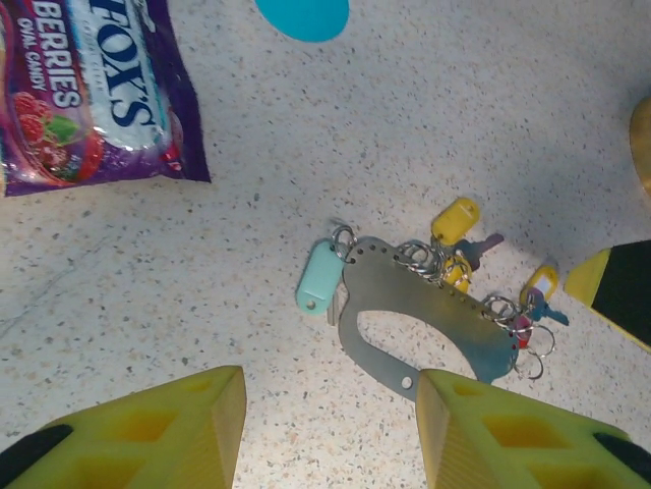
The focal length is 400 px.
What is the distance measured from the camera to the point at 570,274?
0.243 m

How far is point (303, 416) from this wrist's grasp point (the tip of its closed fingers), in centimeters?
15.8

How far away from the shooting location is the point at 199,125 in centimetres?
24.4

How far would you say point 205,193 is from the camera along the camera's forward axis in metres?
0.240

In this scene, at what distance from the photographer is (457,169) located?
31.2 centimetres

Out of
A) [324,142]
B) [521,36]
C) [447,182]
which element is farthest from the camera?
[521,36]

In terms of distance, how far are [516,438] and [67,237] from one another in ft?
0.738

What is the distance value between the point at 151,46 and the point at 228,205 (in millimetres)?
99

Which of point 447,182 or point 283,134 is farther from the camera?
point 447,182

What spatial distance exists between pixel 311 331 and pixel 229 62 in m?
0.184

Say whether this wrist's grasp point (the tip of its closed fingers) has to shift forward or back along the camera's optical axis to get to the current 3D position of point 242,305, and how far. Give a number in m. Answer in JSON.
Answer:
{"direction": "forward", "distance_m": 0.142}

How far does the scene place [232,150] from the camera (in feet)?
0.824

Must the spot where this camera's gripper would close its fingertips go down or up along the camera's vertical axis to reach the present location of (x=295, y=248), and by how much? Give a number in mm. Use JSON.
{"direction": "up", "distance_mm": 32}

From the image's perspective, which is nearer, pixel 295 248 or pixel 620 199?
pixel 295 248

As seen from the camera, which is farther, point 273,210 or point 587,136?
point 587,136

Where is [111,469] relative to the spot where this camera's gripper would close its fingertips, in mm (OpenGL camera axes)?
(-34, 0, 33)

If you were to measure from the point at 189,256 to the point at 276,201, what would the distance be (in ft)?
0.209

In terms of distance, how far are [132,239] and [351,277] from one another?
13.4 centimetres

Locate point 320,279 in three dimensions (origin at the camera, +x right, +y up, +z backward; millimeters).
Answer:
(-3, -23, -252)

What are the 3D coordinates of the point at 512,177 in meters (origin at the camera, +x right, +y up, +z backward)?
(0.157, 0.055, -0.330)

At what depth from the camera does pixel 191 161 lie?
0.229m

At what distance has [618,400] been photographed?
0.324 meters

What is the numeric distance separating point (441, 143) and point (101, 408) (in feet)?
0.970

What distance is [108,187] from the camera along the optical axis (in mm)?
222

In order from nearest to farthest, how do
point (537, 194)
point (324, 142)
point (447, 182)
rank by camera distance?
1. point (324, 142)
2. point (447, 182)
3. point (537, 194)

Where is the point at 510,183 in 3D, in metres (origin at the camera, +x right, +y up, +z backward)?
(0.154, 0.050, -0.329)

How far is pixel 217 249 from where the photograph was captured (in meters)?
0.236
